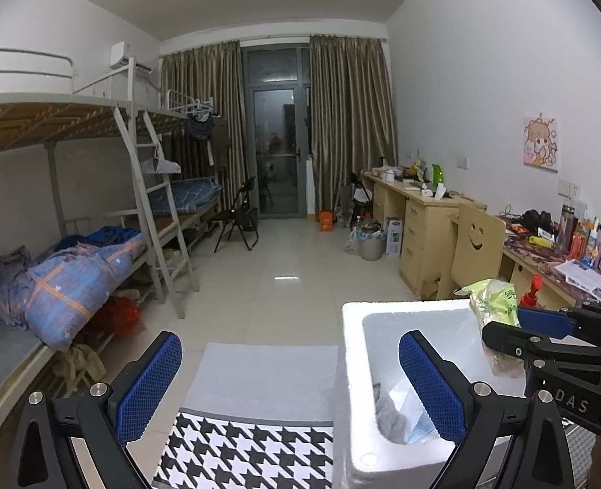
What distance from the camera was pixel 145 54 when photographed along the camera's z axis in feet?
8.18

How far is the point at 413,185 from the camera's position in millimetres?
2252

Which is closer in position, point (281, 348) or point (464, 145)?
point (281, 348)

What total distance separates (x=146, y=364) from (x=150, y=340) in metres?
1.71

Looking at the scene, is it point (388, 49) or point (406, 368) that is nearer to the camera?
point (406, 368)

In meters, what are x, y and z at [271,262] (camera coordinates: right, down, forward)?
(-0.273, 0.174, 2.510)

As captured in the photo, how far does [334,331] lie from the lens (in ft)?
5.16

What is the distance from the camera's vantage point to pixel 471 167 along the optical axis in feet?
5.80

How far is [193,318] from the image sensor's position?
5.483 ft

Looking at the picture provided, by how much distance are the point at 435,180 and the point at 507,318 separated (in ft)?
8.45

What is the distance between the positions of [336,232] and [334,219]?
0.32m

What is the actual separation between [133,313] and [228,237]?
1887 mm

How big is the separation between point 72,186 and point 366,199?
122.78 inches

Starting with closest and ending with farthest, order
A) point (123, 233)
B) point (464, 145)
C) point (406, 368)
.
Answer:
point (406, 368) → point (123, 233) → point (464, 145)

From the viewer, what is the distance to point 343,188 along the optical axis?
3.23m

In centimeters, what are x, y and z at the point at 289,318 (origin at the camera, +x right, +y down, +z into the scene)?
(-6.9, 48.6, 170.3)

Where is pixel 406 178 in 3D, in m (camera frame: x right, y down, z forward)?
(1.163, -0.731, 2.677)

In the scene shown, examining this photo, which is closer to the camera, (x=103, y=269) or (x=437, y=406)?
(x=437, y=406)

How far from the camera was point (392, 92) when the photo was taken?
3.21 metres

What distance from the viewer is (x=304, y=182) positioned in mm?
3741

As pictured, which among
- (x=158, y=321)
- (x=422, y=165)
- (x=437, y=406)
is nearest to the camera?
(x=437, y=406)

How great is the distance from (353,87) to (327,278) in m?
2.67

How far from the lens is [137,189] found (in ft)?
4.83
